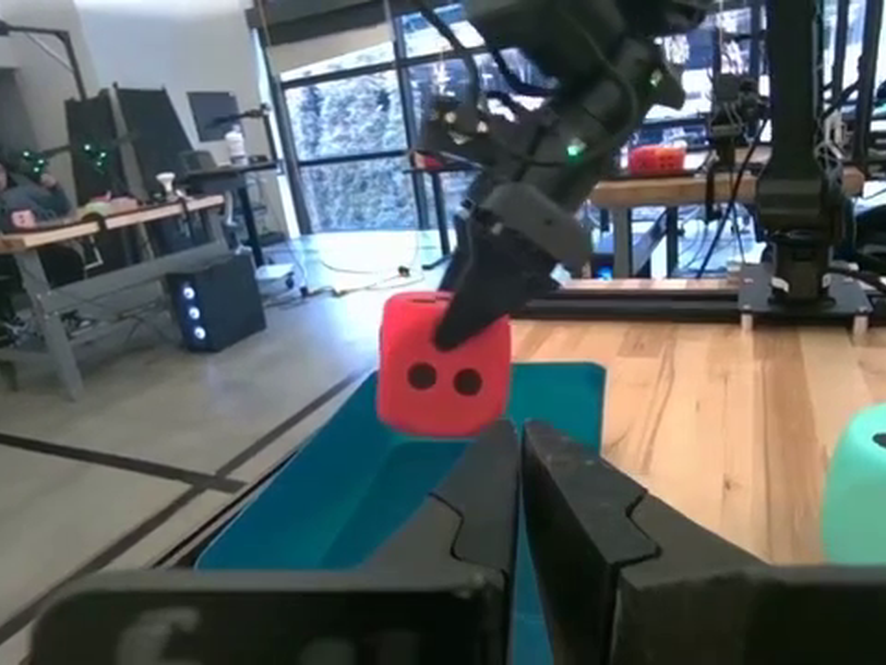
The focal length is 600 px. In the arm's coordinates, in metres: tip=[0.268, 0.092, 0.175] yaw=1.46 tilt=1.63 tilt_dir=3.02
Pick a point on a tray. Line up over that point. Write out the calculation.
Tray: pixel (336, 508)
Where the gripper would land: below the picture
Error right in the picture ≈ -0.122 m
Error up in the picture ≈ 0.261 m
Picture right, in the arm's axes = (cos(yaw), sin(yaw)) = (cos(1.46), sin(1.46)) = (0.111, 0.994)
Picture up, in the arm's axes = (-sin(yaw), cos(yaw)) = (-0.994, 0.111)
Move = error right × picture right + error up × picture up = -0.122 × (0.111, 0.994) + 0.261 × (-0.994, 0.111) = (-0.273, -0.092) m
Target = tip + move = (0.268, 0.092) + (-0.273, -0.092) = (-0.005, 0.000) m
Length of the move = √((-0.273)² + (-0.092)²) = 0.288 m
Lined up already (within 0.02 m)? 0.288 ≥ 0.02, so no
